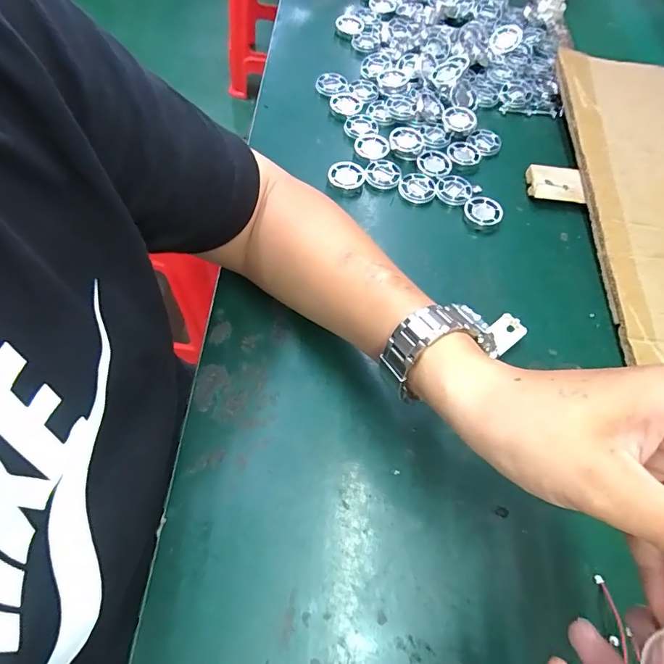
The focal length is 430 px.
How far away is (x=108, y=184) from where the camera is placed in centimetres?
22.7

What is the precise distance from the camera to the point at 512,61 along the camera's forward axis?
1.897 feet

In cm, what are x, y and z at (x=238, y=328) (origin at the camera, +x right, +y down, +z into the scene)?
(-8.3, -0.4, 38.4)

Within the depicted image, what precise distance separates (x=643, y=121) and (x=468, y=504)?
0.494 m

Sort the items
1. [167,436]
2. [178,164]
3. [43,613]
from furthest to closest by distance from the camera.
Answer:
1. [167,436]
2. [178,164]
3. [43,613]

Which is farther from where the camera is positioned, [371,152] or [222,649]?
[371,152]

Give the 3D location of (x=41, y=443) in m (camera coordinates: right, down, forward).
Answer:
(-0.147, 0.057, 0.220)

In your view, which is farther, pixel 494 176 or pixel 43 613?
pixel 494 176

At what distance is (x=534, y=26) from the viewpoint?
2.037 feet

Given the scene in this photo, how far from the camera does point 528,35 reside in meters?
0.609

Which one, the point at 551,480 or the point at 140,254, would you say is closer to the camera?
the point at 551,480

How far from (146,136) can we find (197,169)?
3.6 centimetres

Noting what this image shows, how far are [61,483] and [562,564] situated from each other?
329 millimetres

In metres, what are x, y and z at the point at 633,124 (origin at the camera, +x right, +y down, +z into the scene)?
(0.349, -0.240, 0.502)

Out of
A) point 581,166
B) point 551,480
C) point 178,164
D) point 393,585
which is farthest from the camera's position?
point 581,166

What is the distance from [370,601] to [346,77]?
22.55 inches

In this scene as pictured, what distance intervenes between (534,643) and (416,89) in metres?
0.564

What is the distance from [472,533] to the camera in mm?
315

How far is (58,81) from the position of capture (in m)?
0.193

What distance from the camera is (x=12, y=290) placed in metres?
0.193

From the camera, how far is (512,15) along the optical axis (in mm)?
630

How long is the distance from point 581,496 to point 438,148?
0.423 meters

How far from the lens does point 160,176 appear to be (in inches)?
9.88
